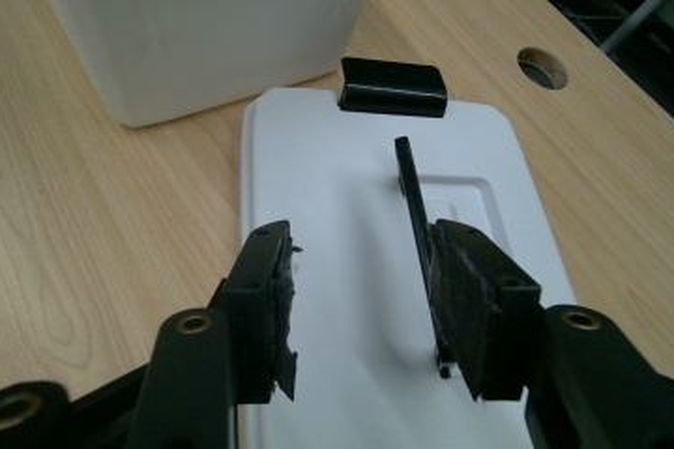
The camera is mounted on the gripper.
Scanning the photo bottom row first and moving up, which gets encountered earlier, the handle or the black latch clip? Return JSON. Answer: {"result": "the handle"}
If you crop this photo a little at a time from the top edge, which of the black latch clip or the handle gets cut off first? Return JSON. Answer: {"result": "the black latch clip"}
